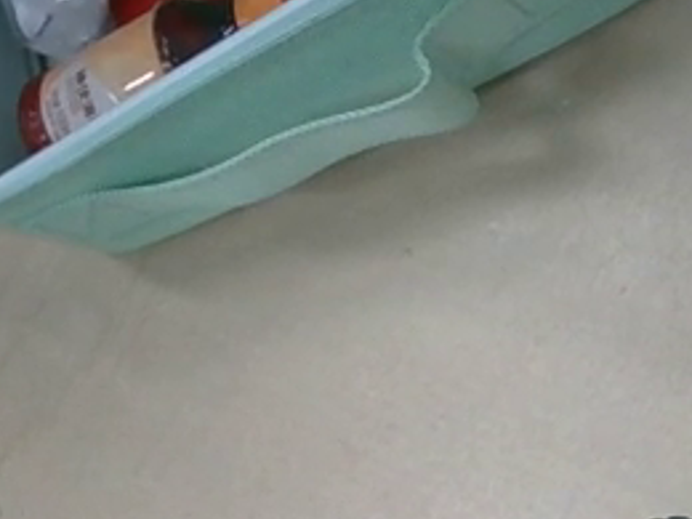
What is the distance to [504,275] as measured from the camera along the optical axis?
0.34 meters

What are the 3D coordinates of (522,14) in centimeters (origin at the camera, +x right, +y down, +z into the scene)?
(4.5, -6.1, 30.6)

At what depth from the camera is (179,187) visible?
34.0cm

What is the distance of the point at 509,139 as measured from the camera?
1.130ft

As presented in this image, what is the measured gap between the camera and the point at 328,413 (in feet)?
1.20

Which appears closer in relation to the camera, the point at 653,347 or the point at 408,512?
the point at 653,347

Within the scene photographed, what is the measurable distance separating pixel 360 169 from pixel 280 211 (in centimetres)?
3.2

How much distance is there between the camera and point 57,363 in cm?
42.9

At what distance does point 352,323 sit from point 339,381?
0.062ft

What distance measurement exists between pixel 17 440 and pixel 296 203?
0.15 m

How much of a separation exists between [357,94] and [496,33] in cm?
3.9

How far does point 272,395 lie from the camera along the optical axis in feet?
1.24

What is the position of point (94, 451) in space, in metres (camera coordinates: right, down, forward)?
(-0.092, 0.070, 0.414)

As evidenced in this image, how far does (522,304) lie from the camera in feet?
1.10

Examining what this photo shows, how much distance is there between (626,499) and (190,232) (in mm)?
175

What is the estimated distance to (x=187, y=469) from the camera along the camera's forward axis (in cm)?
39.1

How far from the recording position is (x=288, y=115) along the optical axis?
315mm

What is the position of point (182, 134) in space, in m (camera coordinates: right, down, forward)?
(-0.043, -0.032, 0.312)
